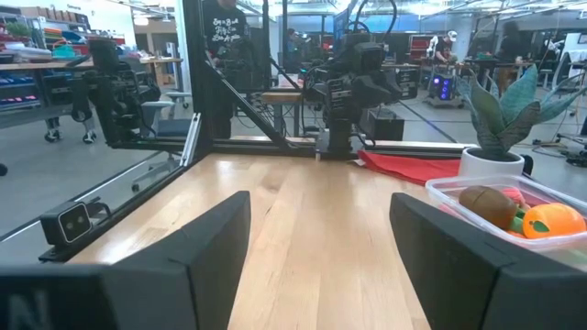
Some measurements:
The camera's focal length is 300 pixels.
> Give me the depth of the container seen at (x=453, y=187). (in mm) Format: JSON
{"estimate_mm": 461}
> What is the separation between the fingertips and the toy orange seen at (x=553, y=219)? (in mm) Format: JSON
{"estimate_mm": 367}
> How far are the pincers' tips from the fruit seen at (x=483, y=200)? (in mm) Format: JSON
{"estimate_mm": 363}
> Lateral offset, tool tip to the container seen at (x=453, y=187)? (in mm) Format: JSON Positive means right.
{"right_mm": 240}
